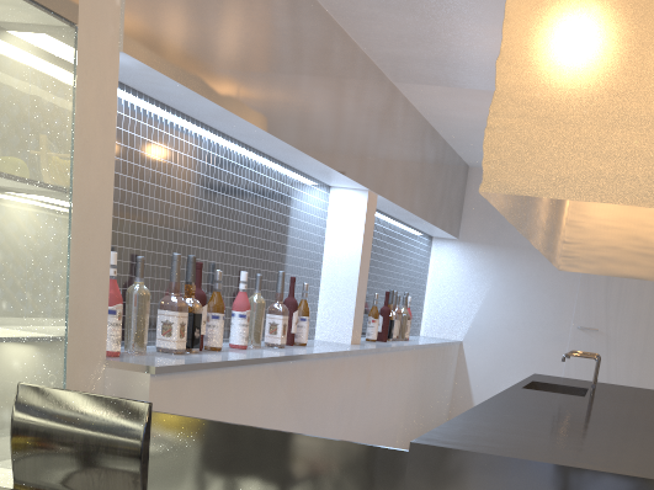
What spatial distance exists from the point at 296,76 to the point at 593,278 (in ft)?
9.37

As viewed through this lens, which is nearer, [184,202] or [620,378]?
[184,202]

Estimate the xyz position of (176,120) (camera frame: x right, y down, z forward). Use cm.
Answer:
(-31, -24, 233)

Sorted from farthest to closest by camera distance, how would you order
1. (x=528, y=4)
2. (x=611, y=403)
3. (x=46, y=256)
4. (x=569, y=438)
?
(x=611, y=403)
(x=569, y=438)
(x=528, y=4)
(x=46, y=256)

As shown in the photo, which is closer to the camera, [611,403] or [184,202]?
[184,202]

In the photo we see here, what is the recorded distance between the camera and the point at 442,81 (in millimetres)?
3472

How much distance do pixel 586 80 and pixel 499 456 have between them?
21.8 inches

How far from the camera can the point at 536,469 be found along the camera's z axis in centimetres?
151

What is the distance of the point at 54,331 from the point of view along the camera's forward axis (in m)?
1.60

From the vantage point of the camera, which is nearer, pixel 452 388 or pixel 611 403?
pixel 611 403

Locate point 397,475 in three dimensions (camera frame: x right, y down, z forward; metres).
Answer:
(0.11, 0.34, 1.56)

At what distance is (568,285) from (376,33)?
2.48 meters

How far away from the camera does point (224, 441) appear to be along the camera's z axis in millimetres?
1642

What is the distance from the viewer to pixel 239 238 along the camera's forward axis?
2.73m

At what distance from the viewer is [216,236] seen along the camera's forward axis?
2579 millimetres

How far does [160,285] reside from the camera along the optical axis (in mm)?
2287

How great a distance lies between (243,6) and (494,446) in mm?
1090

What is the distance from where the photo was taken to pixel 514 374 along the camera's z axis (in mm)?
5176

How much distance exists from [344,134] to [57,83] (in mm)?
1554

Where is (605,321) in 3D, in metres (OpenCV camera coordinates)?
(1.35, 0.36, 5.08)

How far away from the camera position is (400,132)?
3.78 metres

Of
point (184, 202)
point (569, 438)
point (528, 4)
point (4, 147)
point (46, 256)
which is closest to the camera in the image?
point (4, 147)

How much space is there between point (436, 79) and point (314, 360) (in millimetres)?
1107
